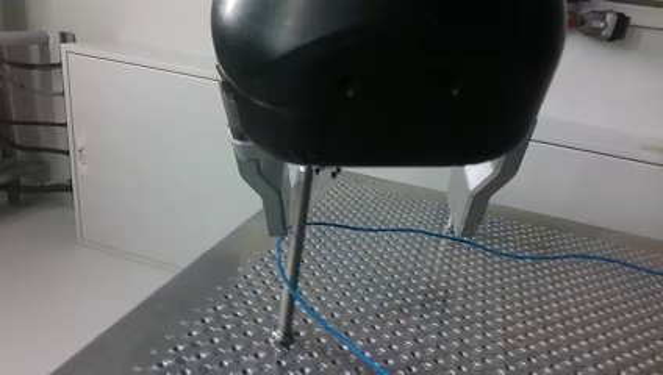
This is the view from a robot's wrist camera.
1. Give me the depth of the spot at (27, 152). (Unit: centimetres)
I'd say 189.7 cm.
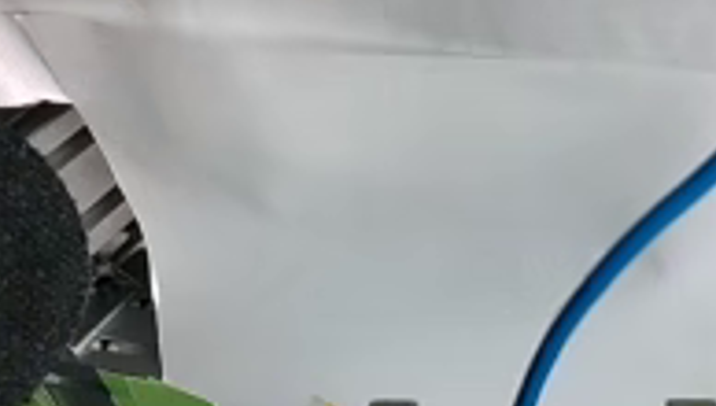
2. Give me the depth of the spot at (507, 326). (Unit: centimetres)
I'd say 36.0 cm.
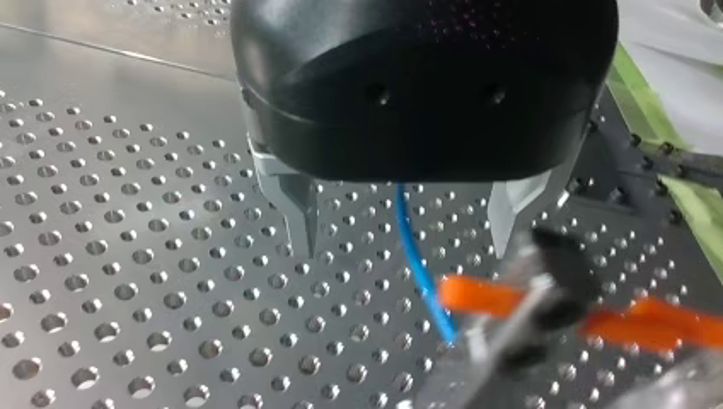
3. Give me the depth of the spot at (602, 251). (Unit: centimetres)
I'd say 31.2 cm.
